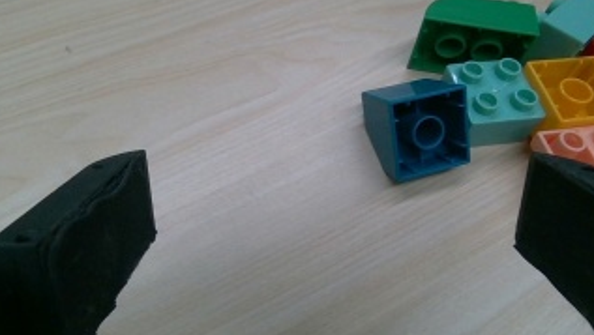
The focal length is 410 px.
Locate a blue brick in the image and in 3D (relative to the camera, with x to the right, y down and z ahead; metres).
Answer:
(418, 126), at (0.049, -0.017, 0.164)

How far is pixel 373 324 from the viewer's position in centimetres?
14.0

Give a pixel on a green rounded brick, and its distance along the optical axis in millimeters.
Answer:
[473, 32], 179 millimeters

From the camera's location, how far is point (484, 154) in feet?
0.566

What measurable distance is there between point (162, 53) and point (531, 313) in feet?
0.629

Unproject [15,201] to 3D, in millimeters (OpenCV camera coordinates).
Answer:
(-111, 13, 161)

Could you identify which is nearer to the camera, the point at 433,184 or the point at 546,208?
the point at 546,208

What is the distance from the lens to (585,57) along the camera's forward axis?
169 mm

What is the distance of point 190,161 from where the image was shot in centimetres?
17.0

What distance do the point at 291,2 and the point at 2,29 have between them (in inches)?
5.98

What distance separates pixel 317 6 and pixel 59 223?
0.189m

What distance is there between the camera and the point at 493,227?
6.18 inches

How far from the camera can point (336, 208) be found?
0.525 ft

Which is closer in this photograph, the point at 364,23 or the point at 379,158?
the point at 379,158

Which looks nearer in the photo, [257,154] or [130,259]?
[130,259]

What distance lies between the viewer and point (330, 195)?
0.163m

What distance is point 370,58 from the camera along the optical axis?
0.199 meters

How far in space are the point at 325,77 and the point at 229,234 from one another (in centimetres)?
8.7

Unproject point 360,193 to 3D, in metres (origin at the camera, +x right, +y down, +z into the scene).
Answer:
(0.025, 0.010, 0.163)
